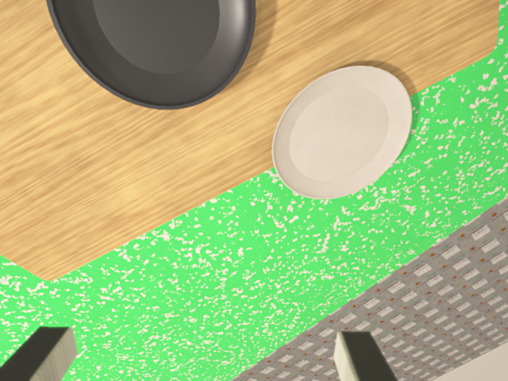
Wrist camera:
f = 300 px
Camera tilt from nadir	38 degrees
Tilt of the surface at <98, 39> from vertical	68 degrees
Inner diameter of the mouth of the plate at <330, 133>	0.159 meters
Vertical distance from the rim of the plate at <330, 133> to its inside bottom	0.009 meters
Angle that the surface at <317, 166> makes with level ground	0 degrees
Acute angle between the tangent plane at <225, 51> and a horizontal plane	25 degrees
